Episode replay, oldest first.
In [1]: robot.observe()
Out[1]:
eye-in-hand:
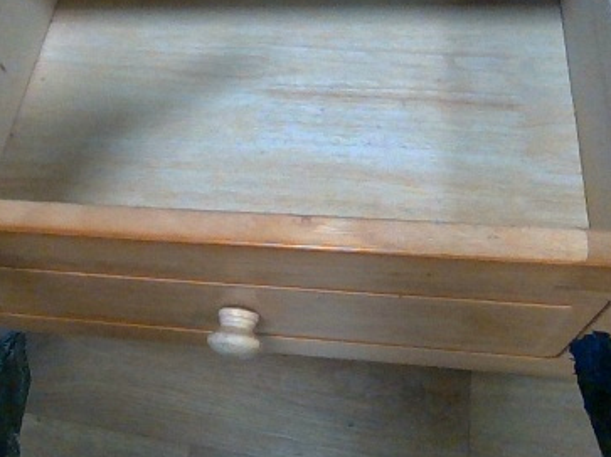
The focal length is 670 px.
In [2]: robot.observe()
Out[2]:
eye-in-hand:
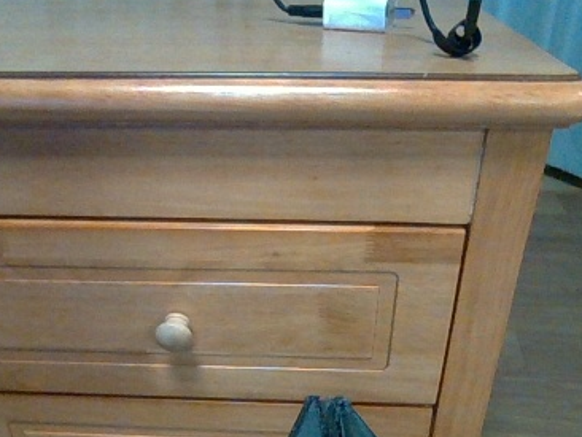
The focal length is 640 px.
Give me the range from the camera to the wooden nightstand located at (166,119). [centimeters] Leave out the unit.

35.7

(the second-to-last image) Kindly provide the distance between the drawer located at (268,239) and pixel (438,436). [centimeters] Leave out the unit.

41.7

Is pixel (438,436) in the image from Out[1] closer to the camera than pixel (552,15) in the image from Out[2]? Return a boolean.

True

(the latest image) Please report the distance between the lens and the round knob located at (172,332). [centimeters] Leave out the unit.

40.9

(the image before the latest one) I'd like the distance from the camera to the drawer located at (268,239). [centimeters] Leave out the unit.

23.8

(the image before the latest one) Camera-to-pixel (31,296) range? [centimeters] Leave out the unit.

31.6

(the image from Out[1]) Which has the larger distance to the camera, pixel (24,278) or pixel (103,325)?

pixel (103,325)

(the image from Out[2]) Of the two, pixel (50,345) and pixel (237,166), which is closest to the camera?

pixel (237,166)

